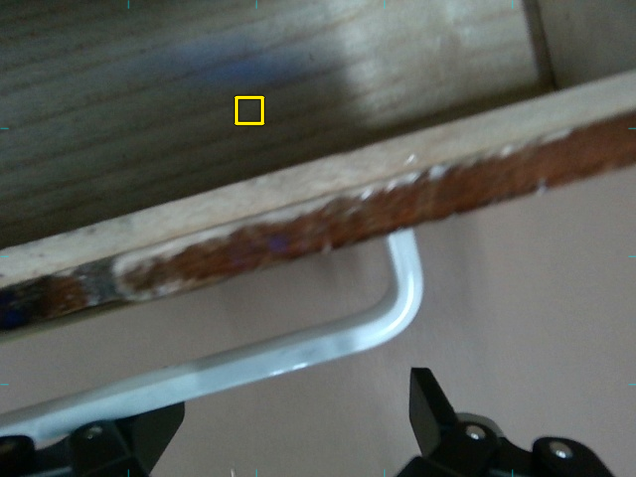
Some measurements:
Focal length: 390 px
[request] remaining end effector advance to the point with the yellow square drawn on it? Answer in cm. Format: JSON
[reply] {"answer_cm": 8.1}
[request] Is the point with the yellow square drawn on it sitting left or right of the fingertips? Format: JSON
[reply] {"answer": "left"}
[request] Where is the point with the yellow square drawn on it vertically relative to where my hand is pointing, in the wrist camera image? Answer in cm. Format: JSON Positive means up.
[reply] {"up_cm": 13.6}
